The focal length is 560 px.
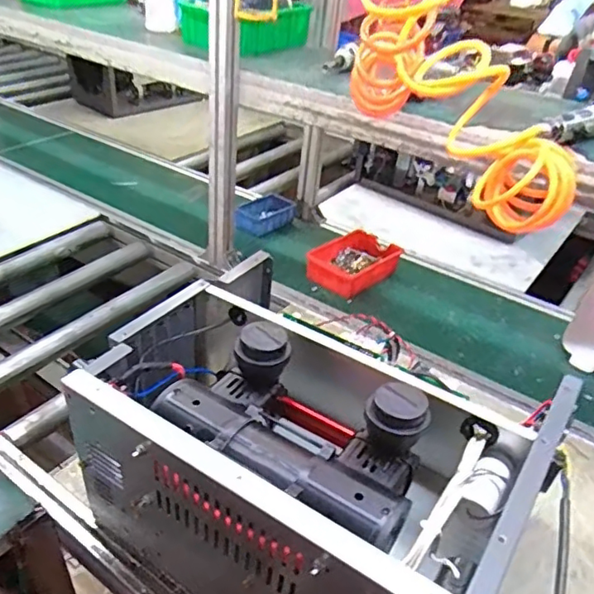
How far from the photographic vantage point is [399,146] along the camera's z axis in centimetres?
96.5

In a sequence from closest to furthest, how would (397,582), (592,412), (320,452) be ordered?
(397,582) → (320,452) → (592,412)

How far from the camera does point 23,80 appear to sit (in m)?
2.222

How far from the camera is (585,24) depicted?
1546mm

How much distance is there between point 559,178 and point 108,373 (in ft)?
1.785

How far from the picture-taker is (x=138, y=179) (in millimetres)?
1607

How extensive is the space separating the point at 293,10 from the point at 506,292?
0.750m

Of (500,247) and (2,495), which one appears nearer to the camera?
(2,495)

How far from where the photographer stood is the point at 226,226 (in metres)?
1.231

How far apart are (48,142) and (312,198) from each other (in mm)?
873

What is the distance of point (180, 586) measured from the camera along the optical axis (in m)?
0.639

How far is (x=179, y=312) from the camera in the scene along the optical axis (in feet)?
2.462

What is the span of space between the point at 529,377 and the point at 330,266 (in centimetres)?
45.5

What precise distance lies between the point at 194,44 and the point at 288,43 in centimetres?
19.7

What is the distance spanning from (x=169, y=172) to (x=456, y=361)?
1001 millimetres

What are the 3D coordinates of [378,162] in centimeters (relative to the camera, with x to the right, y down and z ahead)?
(22.9, -37.7, 170.9)

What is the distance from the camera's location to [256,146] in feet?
6.950

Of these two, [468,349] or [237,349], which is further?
[468,349]

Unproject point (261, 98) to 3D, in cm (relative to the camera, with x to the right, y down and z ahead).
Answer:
(-7.0, -35.4, 107.7)

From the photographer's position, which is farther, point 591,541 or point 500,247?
point 500,247

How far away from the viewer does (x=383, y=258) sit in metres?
1.248

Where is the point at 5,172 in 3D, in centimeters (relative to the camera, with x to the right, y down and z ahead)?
(-80.8, -33.9, 154.4)

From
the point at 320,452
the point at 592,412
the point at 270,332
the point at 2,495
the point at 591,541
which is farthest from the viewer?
the point at 592,412
